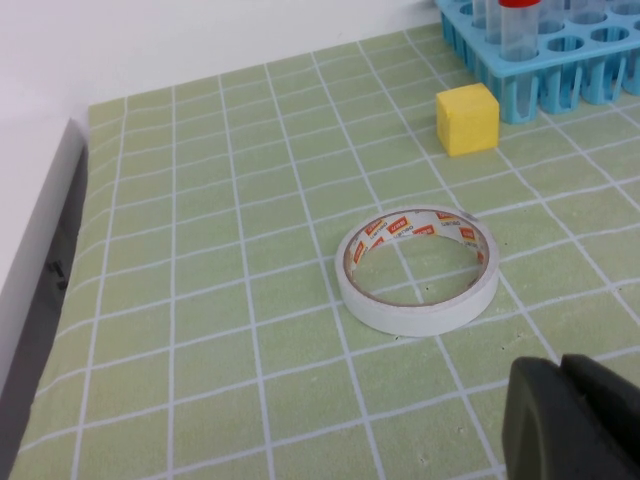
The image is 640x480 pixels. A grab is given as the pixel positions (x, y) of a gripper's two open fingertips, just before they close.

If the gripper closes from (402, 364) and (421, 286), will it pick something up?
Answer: Yes

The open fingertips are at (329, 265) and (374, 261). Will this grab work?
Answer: Yes

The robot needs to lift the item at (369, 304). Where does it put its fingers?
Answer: [[460, 267], [516, 262]]

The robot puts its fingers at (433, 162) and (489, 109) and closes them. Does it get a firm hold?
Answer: No

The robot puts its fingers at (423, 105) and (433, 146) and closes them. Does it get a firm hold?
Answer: No

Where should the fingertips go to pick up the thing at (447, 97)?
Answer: [[421, 121], [508, 149]]

